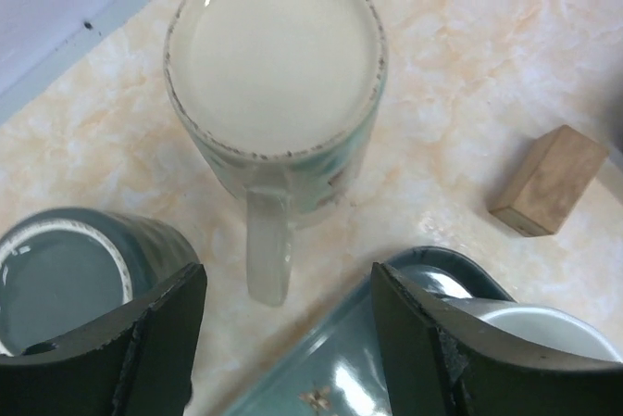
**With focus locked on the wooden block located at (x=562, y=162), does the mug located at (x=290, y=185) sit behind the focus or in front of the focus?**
in front of the focus

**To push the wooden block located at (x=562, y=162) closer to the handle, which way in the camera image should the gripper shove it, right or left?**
left

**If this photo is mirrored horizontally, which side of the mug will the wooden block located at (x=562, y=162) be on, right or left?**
left

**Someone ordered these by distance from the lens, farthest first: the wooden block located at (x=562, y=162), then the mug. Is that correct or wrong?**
correct

